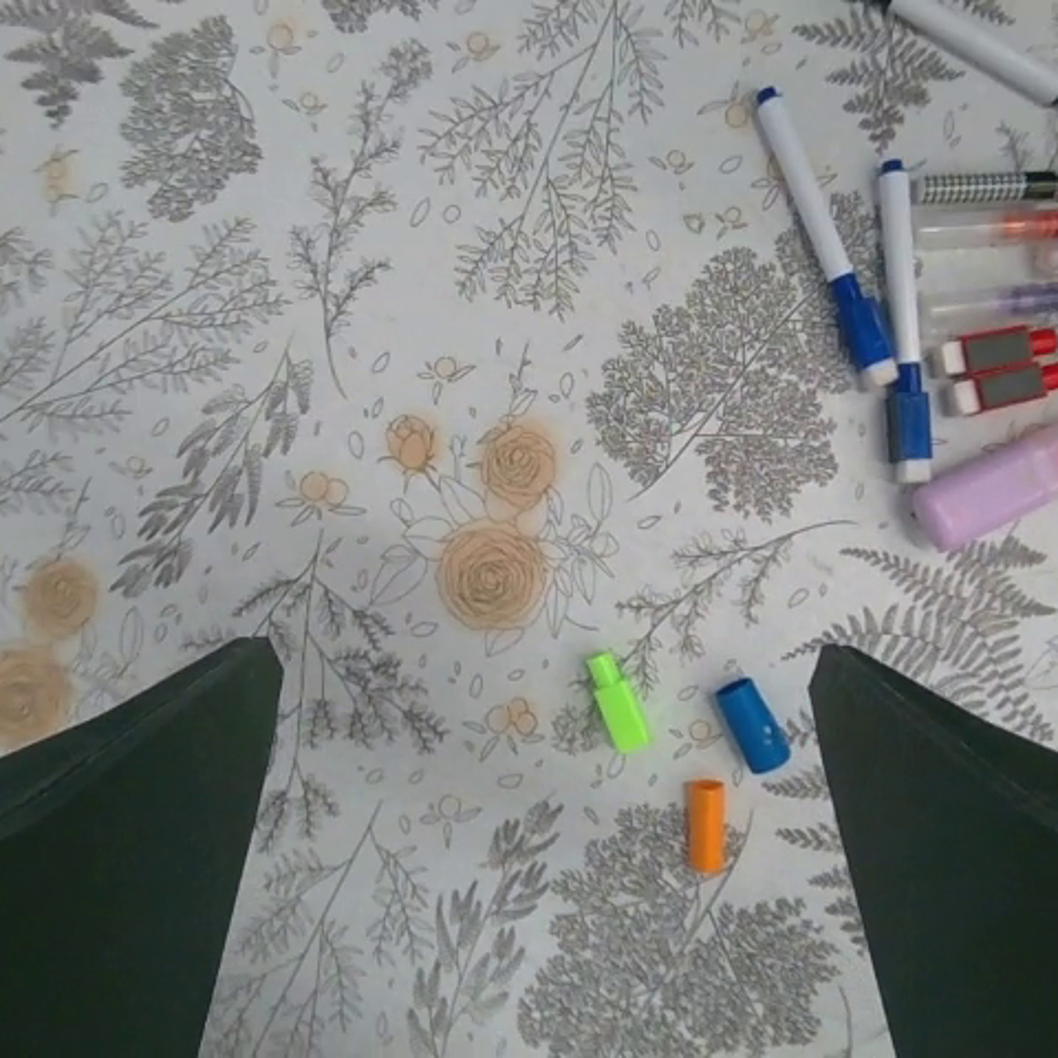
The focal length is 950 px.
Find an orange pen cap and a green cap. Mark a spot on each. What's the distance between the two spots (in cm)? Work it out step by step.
Orange pen cap: pixel (704, 792), depth: about 33.1 cm
Green cap: pixel (618, 706), depth: about 32.9 cm
Offset across the image: about 4.3 cm
Depth offset = 33.1 - 32.9 = 0.2 cm
Total distance = sqrt(offset across the image^2 + depth offset^2) = sqrt(4.3^2 + 0.2^2) = 4.3 cm
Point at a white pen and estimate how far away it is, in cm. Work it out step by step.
Location: (858, 314)
Opposite edges: (767, 86), (885, 383)
Apparent span = sqrt((885 - 767)^2 + (383 - 86)^2) = 320 px
Physical span: about 11.1 cm
Depth = focal length * physical span / apparent span = 950 * 11.1 / 320 = 33.0 cm
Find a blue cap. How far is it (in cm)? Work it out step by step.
Location: (754, 728)
Opposite edges: (732, 684), (773, 767)
Apparent span = sqrt((773 - 732)^2 + (767 - 684)^2) = 93 px
Physical span: about 3.2 cm
Depth = focal length * physical span / apparent span = 950 * 3.2 / 93 = 32.7 cm
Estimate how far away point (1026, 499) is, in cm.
31.7
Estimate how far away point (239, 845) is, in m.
0.132
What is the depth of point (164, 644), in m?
0.347
